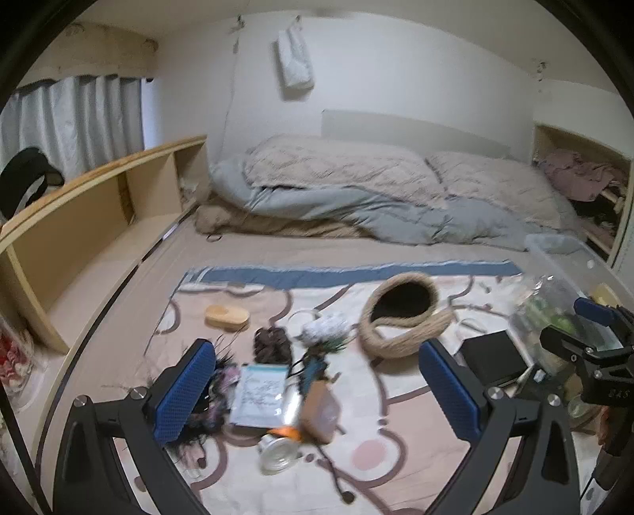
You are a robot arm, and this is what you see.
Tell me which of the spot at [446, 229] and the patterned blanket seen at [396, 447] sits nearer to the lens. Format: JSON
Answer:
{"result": "patterned blanket seen at [396, 447]"}
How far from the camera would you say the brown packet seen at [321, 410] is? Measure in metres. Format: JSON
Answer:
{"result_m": 0.258}
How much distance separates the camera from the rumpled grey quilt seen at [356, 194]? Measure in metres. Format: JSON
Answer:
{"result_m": 0.703}
